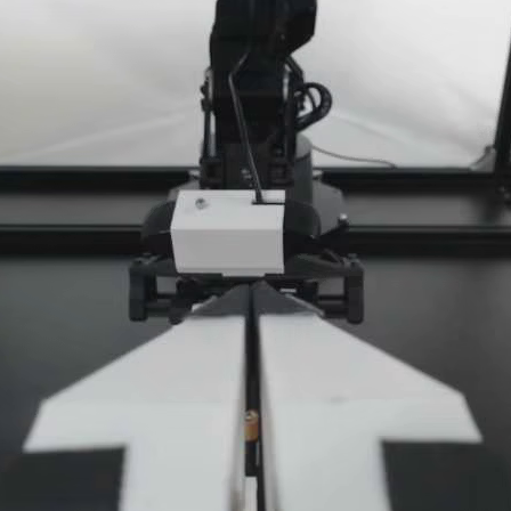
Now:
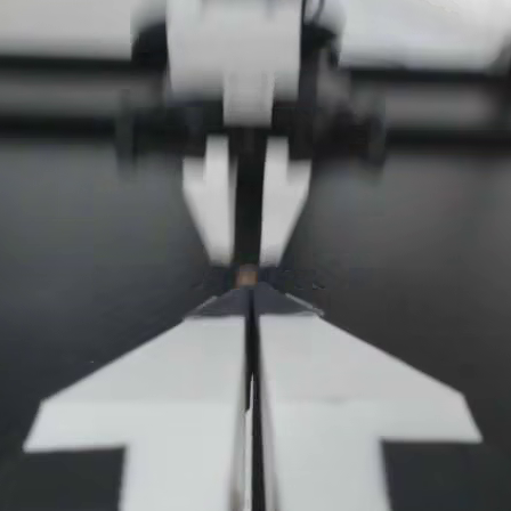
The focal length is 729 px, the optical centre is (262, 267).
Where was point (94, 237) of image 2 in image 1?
[103, 341]
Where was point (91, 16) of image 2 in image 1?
[100, 131]
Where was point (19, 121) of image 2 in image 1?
[33, 231]
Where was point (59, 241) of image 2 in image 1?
[71, 345]
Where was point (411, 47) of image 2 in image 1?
[400, 150]
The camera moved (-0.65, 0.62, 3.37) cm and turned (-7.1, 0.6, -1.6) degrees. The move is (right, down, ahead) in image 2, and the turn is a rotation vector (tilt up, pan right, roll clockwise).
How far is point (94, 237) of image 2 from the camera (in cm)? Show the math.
Match in image 1: (103, 341)
Lens distortion: small
Corrected for the turn = (103, 341) rotated by (7.1, -0.6, 1.6) degrees = (95, 246)
Parallax in y = 246 - 237 = 9 px, too small to triangulate
Depth: about 58.5 cm
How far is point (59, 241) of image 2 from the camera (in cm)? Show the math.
Match in image 1: (71, 345)
Lens distortion: small
Corrected for the turn = (71, 345) rotated by (7.1, -0.6, 1.6) degrees = (63, 249)
Parallax in y = 249 - 241 = 8 px, too small to triangulate
Depth: about 58.1 cm
